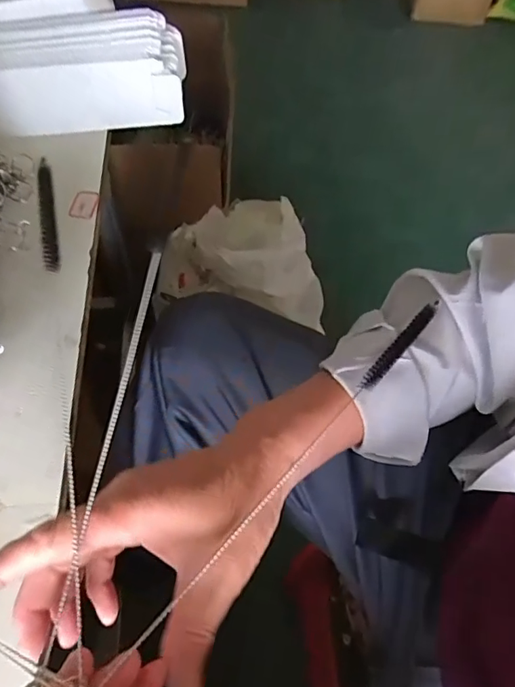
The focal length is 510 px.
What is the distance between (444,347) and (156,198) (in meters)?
0.892

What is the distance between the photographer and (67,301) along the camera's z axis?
44.0 centimetres

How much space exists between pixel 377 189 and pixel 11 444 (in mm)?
1655

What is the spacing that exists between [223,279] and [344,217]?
119.3 centimetres

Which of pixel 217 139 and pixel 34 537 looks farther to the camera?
pixel 217 139

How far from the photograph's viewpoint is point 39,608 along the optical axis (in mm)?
254

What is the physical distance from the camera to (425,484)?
419mm

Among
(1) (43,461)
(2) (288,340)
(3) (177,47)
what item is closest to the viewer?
(1) (43,461)

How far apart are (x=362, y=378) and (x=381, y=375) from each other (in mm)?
11

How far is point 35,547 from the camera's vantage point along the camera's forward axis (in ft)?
0.762

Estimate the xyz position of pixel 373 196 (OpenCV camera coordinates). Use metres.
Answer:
(0.409, -0.519, 1.803)

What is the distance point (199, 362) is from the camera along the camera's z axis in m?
0.481

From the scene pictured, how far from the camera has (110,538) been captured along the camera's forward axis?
24.1 cm

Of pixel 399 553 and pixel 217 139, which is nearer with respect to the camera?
pixel 399 553

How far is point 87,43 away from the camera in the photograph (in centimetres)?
54.1

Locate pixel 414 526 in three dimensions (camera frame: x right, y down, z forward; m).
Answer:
(0.125, 0.146, 0.406)

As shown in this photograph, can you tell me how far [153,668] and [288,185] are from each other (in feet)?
5.635

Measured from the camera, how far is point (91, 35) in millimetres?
547

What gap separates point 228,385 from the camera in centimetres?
48.0

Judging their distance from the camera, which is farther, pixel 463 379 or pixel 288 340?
pixel 288 340

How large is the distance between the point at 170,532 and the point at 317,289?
54.6 centimetres

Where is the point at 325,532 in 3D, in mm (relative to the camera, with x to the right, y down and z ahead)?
(61, 170, 457)

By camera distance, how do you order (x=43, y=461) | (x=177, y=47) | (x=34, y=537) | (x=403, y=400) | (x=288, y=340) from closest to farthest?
1. (x=34, y=537)
2. (x=403, y=400)
3. (x=43, y=461)
4. (x=288, y=340)
5. (x=177, y=47)
